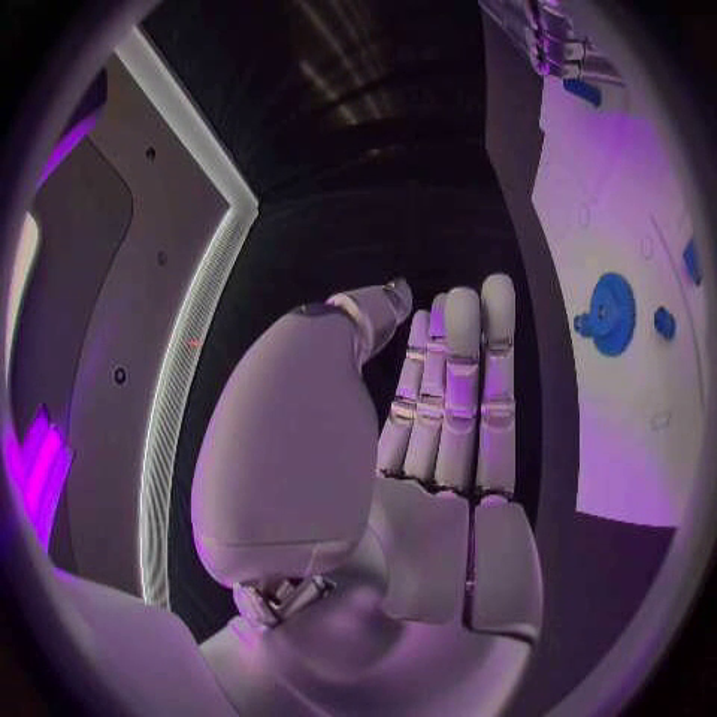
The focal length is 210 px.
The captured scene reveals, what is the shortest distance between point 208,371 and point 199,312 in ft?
1.115

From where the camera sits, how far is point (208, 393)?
3.074 ft

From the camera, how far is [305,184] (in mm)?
1164

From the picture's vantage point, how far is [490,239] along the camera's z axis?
60.2 cm

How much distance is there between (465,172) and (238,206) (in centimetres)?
160.2

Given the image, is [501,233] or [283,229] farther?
[283,229]

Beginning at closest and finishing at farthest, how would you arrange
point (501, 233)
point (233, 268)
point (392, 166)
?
point (501, 233)
point (392, 166)
point (233, 268)

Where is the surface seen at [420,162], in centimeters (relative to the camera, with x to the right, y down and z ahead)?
(30.4, -80.5, 82.3)

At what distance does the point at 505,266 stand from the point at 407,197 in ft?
1.636

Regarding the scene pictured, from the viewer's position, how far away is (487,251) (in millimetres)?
596

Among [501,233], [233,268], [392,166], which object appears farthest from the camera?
[233,268]

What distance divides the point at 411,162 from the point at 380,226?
0.402 metres

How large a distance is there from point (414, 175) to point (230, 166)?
1328mm

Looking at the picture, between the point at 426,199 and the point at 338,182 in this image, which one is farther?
the point at 338,182

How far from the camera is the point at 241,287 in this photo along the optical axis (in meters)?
1.090

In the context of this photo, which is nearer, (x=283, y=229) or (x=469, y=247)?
(x=469, y=247)

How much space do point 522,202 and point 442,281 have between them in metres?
0.385

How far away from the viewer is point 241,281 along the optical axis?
111.3 cm

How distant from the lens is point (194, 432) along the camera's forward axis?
853 mm

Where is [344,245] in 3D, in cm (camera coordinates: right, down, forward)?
(-7.7, -40.3, 85.3)

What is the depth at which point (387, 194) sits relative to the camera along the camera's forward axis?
33.27 inches

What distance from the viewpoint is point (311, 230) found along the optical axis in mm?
978

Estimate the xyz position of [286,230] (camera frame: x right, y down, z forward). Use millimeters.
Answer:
(-455, -612, 1075)
